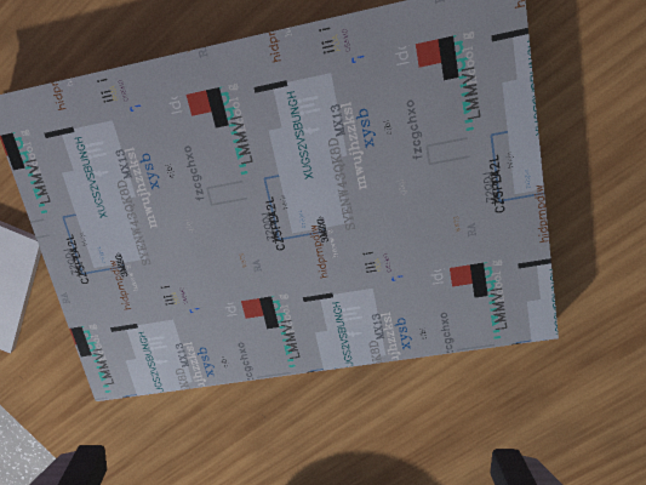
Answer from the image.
Input: How far into the scene is the book located at (x=295, y=197), counting from the camera? Tell me briefly.
Output: 31.0 cm or so.
Input: Is the surface at (x=63, y=446) in front of the surface at (x=446, y=176), as seen from the camera?
Output: no
Input: checking depth order, the surface at (x=440, y=197) or the surface at (x=264, y=464) nearer the camera? Tell me briefly.
Output: Should be the surface at (x=440, y=197).
Input: Could you tell me how far apart the surface at (x=440, y=197) and the book located at (x=295, y=197) really are? Tell me briefly.
Output: Estimated: 6.8 cm.
